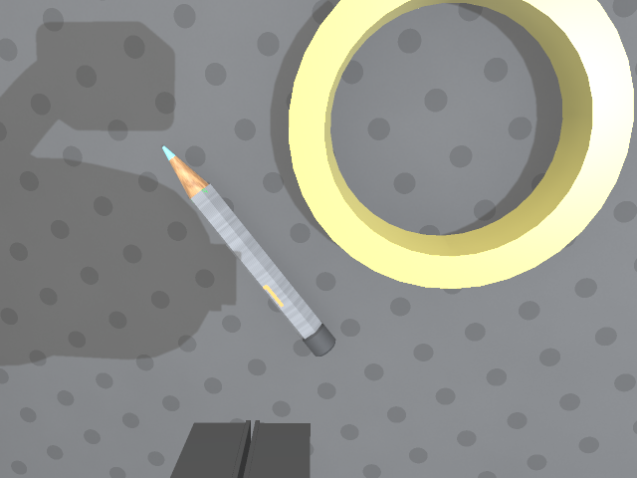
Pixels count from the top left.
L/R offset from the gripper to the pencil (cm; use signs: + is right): -1.0
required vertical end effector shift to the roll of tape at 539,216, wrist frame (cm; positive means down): -3.6
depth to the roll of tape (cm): 15.7
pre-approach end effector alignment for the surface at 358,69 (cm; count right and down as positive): [2.6, -8.2]
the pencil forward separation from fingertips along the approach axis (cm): 9.4
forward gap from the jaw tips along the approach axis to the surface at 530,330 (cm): 9.5
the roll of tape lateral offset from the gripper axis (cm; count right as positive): 8.0
